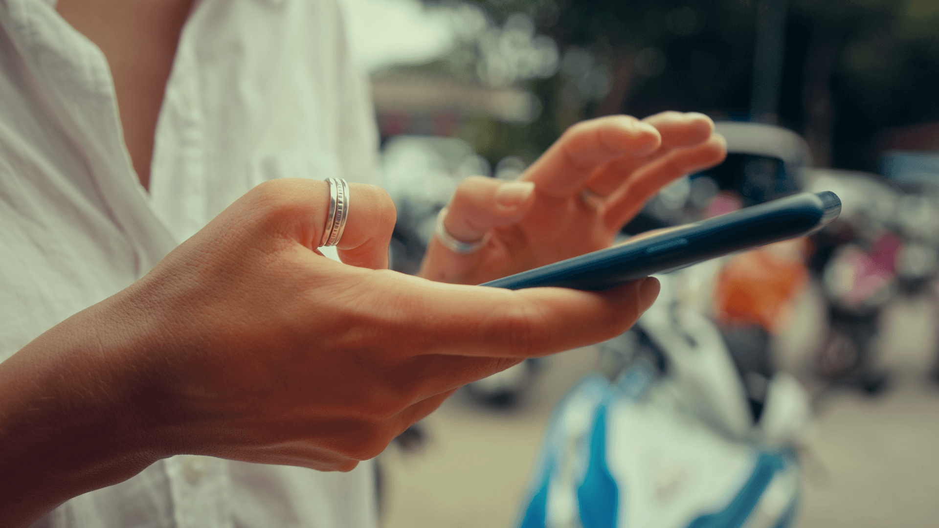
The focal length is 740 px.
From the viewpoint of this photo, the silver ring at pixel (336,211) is 9.0 in away.
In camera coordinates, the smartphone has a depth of 8.8 in.
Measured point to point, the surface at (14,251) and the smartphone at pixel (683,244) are 9.2 in apart.
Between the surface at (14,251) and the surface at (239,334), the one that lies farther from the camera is the surface at (14,251).
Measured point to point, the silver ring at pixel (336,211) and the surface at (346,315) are 1.3 in apart.
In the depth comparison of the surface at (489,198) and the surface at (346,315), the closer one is the surface at (346,315).
